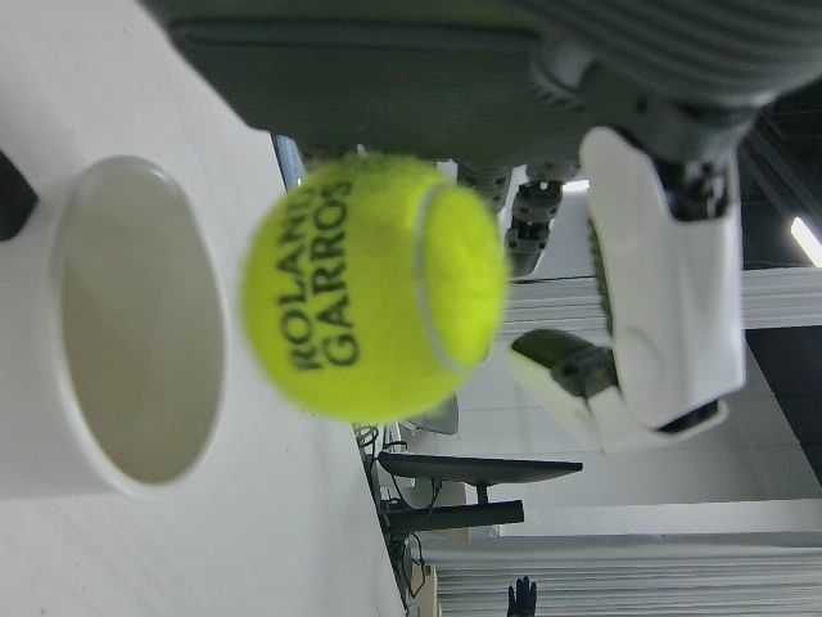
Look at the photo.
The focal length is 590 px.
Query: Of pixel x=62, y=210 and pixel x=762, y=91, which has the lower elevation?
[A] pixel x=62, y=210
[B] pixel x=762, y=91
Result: [A] pixel x=62, y=210
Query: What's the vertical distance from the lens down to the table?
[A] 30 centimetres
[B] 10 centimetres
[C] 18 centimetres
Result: [C] 18 centimetres
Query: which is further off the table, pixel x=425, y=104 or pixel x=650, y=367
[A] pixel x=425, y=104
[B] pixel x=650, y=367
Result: [B] pixel x=650, y=367
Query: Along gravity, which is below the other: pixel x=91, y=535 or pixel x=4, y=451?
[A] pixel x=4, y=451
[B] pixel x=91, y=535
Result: [B] pixel x=91, y=535
